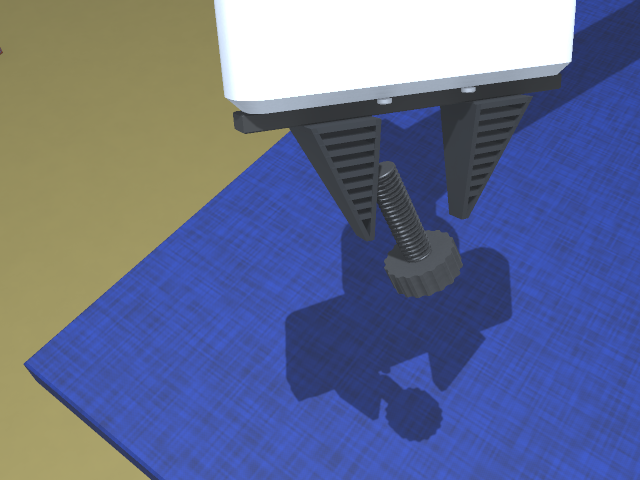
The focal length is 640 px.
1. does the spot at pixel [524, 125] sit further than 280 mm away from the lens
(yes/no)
yes
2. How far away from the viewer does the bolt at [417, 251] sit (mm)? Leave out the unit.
241
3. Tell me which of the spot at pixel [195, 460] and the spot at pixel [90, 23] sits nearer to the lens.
spot at pixel [195, 460]
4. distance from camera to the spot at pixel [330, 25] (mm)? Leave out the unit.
191
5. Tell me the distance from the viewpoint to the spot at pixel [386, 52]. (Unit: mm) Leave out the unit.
201
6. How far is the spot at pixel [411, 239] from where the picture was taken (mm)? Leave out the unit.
238
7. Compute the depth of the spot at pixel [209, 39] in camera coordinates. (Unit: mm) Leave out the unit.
2062
